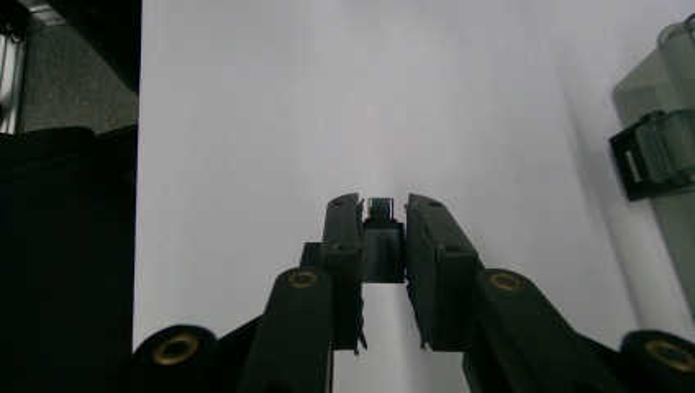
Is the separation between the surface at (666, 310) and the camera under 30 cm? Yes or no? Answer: Yes
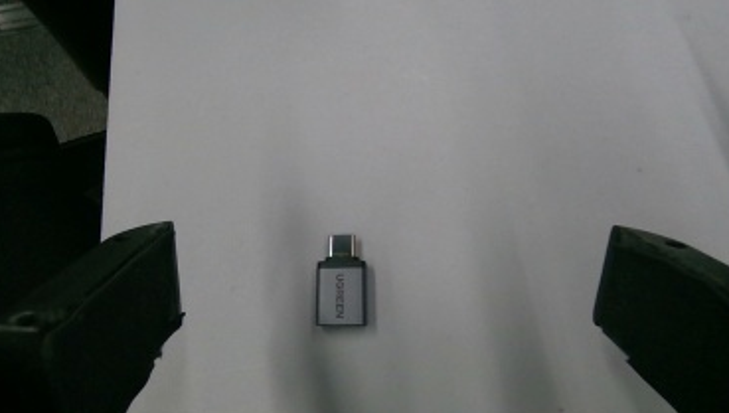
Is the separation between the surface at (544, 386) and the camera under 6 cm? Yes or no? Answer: No
